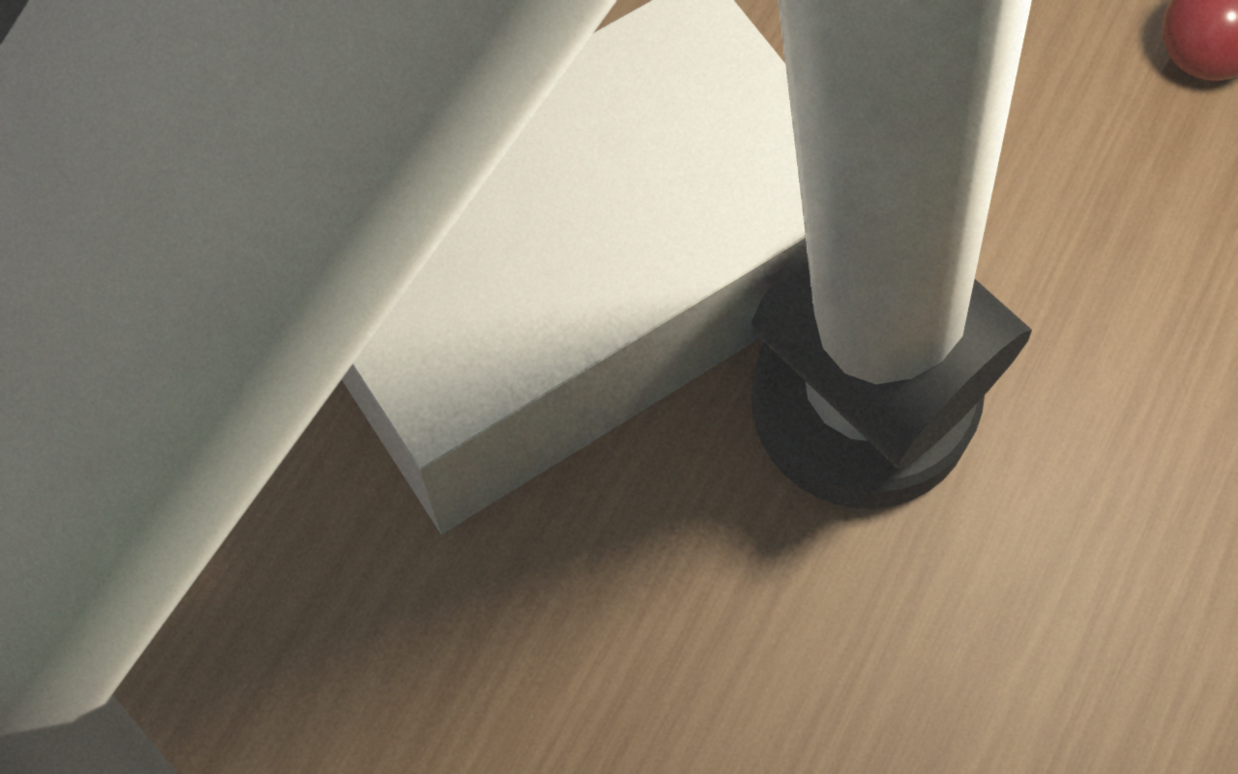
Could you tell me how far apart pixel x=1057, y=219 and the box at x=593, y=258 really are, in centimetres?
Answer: Approximately 27 centimetres.
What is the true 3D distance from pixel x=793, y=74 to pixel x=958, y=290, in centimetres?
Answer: 18 centimetres
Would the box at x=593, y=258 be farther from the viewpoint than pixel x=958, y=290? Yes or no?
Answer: Yes
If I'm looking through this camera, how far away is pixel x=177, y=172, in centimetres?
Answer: I'd estimate 20 centimetres.
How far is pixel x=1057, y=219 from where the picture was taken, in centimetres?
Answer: Approximately 86 centimetres.
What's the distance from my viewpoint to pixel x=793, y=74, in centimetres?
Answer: About 44 centimetres.
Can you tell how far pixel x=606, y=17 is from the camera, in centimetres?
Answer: Depth: 91 centimetres.
